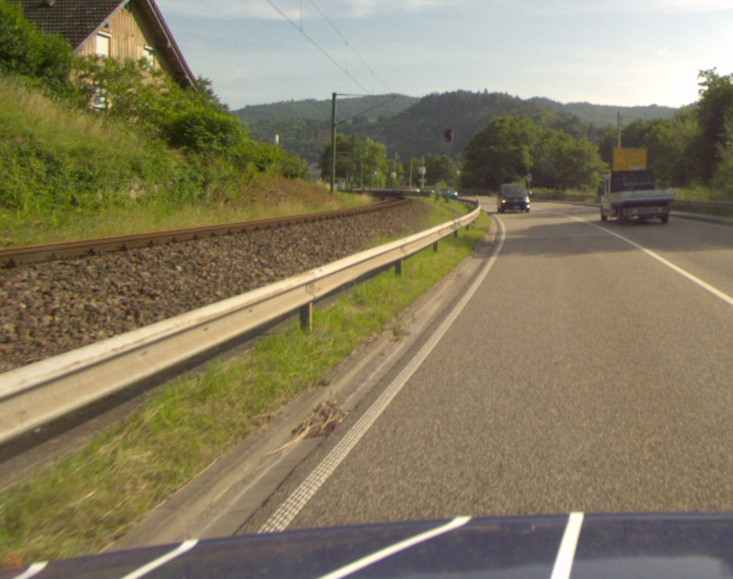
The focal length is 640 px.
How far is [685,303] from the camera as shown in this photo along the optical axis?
27.4 ft

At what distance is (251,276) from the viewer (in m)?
10.4

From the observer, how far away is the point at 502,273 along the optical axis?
1291 centimetres

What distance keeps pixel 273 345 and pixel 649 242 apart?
547 inches

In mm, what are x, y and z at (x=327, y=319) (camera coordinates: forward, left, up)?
(8223, 331, -334)

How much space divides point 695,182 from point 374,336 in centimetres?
4095

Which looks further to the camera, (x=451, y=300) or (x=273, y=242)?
(x=273, y=242)

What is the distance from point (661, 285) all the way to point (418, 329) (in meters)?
4.38

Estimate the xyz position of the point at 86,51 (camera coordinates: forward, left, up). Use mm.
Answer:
(35207, 12509, 11556)

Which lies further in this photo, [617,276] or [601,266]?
[601,266]

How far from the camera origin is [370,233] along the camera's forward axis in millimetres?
18036

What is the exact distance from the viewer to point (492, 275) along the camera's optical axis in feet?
41.7

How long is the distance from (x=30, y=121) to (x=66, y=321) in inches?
698

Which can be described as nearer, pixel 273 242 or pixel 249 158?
pixel 273 242

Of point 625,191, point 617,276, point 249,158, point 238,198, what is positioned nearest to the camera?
point 617,276

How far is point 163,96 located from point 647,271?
28472 mm

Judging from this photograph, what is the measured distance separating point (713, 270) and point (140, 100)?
28.6 meters

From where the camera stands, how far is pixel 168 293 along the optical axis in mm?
8670

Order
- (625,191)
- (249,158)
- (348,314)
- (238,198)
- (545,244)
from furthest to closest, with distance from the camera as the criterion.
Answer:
(249,158), (238,198), (625,191), (545,244), (348,314)

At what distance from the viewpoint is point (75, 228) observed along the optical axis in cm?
1995

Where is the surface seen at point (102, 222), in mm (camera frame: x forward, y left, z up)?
(21171, 6813, 2048)

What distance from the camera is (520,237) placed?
21.5 metres

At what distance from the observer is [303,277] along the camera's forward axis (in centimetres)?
1135
